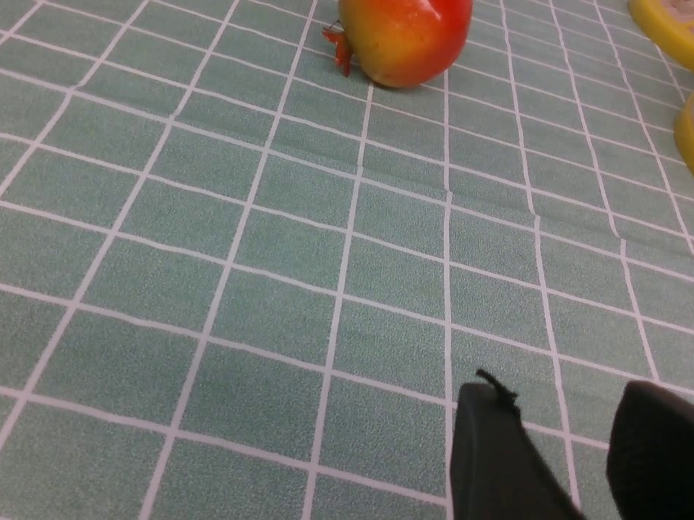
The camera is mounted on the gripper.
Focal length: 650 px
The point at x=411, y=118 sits 38 centimetres from the camera.
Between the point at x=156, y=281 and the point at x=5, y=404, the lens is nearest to the point at x=5, y=404.
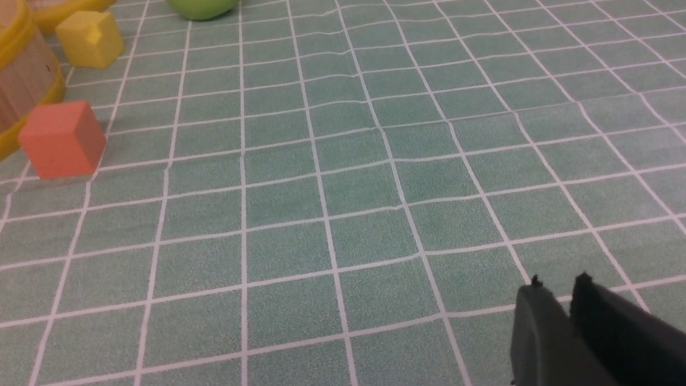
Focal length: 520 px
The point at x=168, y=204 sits 33 centimetres from the camera.
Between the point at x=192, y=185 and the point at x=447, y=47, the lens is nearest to the point at x=192, y=185.
